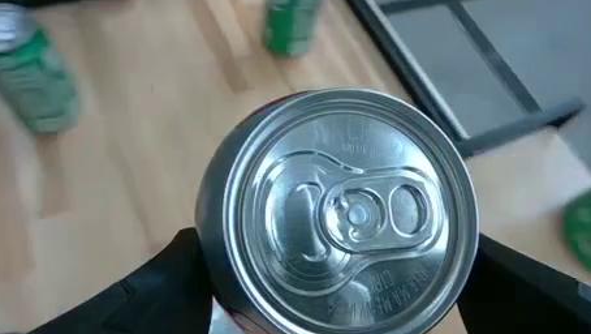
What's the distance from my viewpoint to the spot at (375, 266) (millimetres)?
That's 83 millimetres.
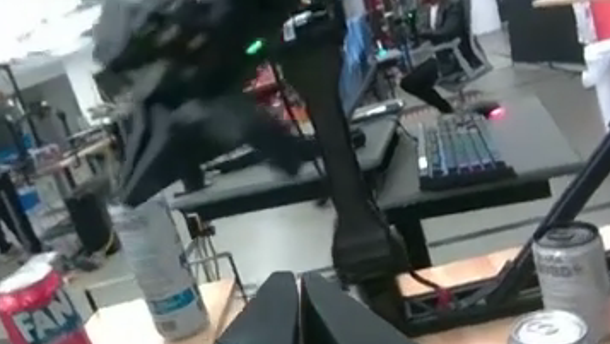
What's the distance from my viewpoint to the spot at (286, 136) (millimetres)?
That's 321 millimetres.
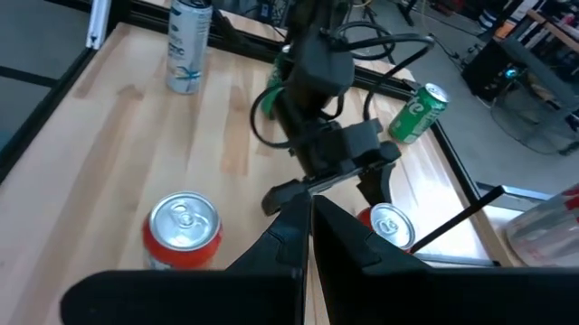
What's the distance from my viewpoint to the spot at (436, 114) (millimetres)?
That's 571 millimetres.
